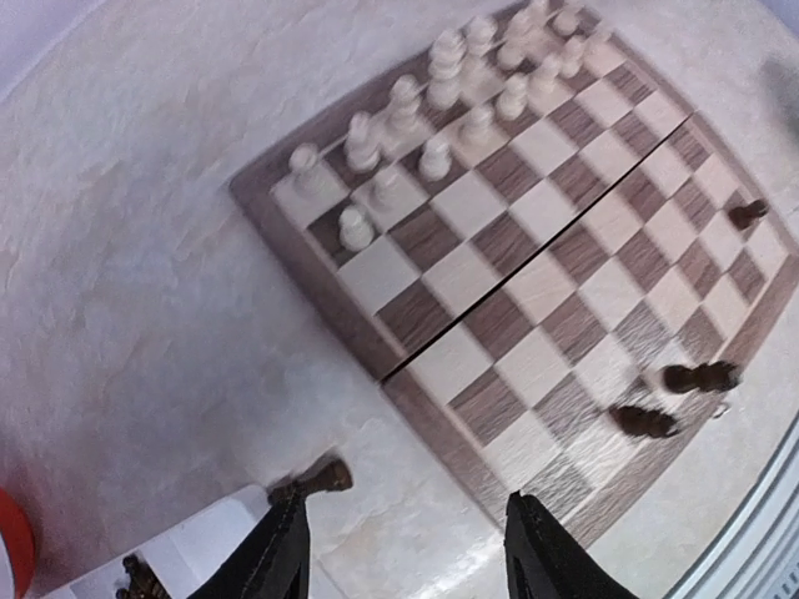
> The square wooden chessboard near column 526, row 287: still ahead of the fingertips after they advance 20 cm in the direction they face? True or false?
false
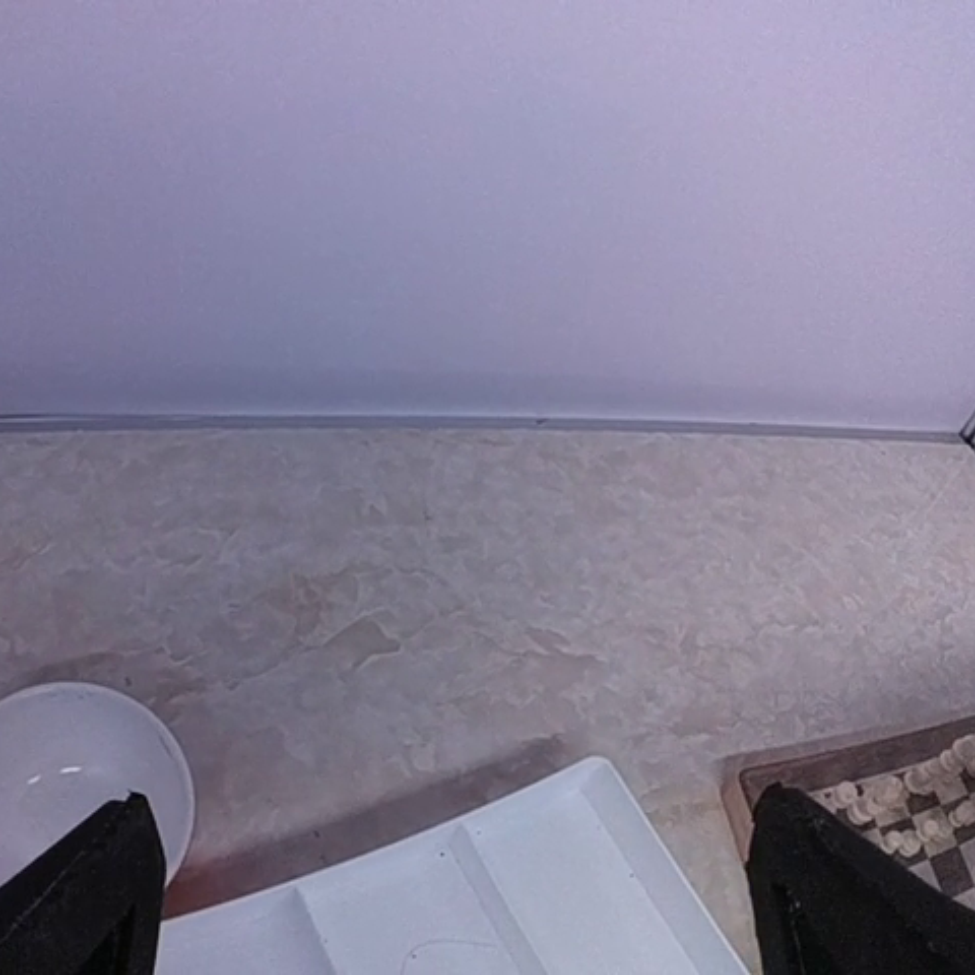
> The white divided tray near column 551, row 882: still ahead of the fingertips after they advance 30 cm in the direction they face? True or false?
false
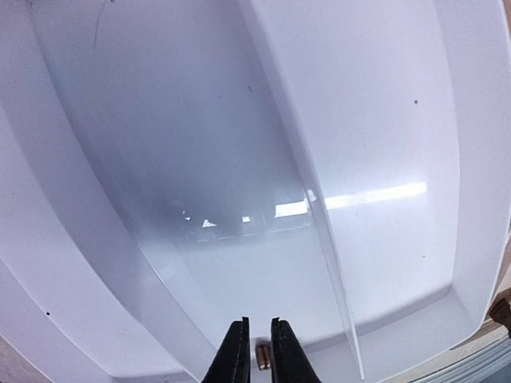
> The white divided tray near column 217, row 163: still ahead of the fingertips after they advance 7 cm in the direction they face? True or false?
false
